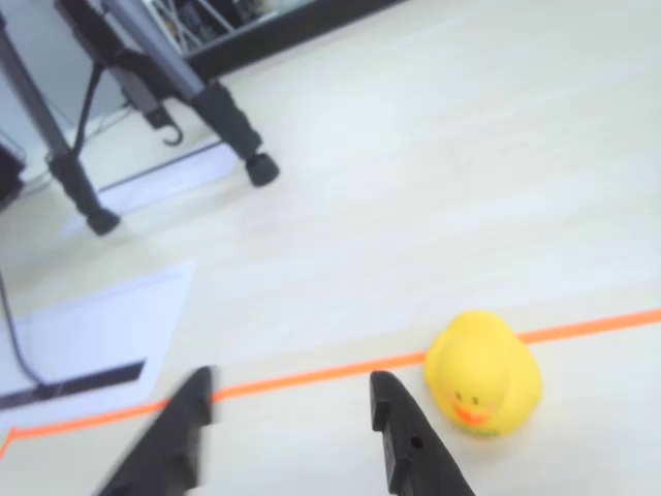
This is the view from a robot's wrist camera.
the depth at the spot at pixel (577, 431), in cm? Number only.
15.9
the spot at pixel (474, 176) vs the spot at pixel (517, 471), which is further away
spot at pixel (474, 176)
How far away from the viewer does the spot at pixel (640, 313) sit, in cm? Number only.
18.5
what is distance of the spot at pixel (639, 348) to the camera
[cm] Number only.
17.4
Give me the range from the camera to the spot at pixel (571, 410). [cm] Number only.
16.7
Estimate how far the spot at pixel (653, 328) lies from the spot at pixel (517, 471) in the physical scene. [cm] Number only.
10.3
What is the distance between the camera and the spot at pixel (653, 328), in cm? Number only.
17.7
